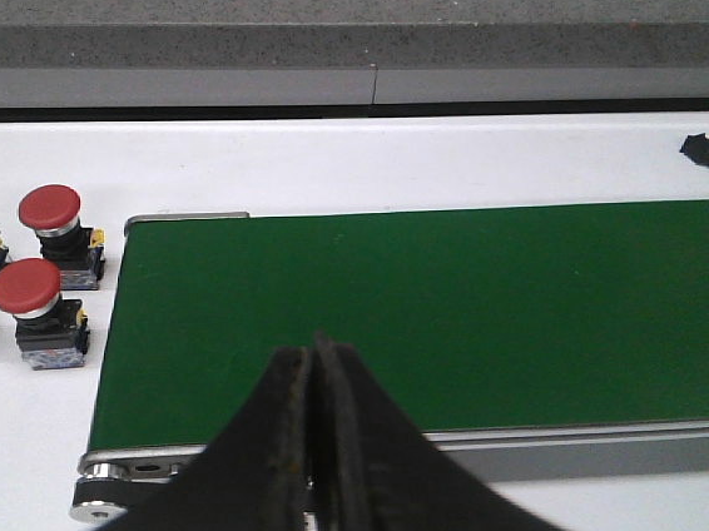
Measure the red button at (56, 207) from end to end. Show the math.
Real size ≈ 3.7 cm
Edge pixels: (19, 207), (79, 207)
Size in pixels = 79 - 19 = 60 px
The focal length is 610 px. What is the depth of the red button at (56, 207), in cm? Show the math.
Depth = focal length · real size / size in pixels = 610 · 3.7 / 60 = 37.6 cm
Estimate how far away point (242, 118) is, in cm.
58.8
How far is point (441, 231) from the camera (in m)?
0.390
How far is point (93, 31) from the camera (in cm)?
49.8
